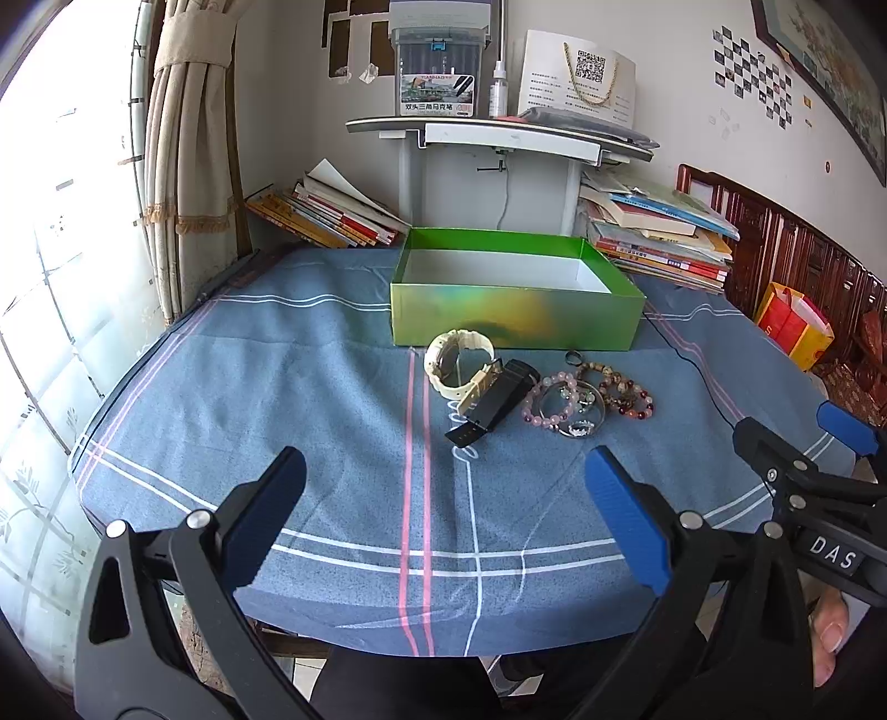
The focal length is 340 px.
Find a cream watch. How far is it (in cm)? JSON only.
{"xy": [442, 356], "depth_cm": 30.4}
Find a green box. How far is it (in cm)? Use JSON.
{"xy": [519, 288], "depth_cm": 32.0}
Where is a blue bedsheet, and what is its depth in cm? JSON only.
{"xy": [414, 543], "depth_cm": 19.1}
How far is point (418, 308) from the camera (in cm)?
33.4
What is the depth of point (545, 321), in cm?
34.2
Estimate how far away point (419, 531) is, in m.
0.198
